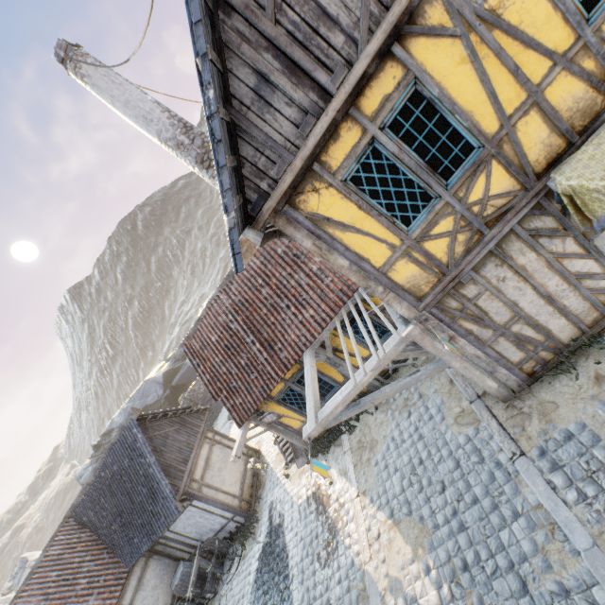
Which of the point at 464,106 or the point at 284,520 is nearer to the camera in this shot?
the point at 464,106

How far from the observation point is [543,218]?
455cm

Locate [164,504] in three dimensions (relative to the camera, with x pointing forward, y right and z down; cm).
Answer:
(1058, -481, 706)

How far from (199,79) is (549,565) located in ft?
25.1

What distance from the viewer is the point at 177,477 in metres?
11.4

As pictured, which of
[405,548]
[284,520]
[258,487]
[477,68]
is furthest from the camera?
[258,487]

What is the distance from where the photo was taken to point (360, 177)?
4.20 metres

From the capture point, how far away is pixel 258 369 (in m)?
9.56

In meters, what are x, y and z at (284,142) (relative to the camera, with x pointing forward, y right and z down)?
(3.76, -0.23, -1.99)

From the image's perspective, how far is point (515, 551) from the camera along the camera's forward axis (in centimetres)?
477

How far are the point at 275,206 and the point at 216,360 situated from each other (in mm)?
7601

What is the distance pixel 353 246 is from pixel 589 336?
468 centimetres

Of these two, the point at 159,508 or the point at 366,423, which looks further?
the point at 159,508

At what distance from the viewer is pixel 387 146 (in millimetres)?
4047

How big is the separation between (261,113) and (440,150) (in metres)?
2.40

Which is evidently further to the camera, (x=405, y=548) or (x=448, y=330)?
(x=405, y=548)

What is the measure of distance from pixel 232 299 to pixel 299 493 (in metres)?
6.97

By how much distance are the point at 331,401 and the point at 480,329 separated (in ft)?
10.2

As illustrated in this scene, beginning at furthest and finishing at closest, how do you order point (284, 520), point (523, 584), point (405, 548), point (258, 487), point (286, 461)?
point (258, 487) → point (286, 461) → point (284, 520) → point (405, 548) → point (523, 584)

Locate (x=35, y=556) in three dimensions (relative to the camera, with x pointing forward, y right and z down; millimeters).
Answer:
(24078, -21256, 20203)

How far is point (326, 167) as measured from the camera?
4133mm

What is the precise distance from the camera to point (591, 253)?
4.80 meters

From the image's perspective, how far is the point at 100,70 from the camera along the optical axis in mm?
7602
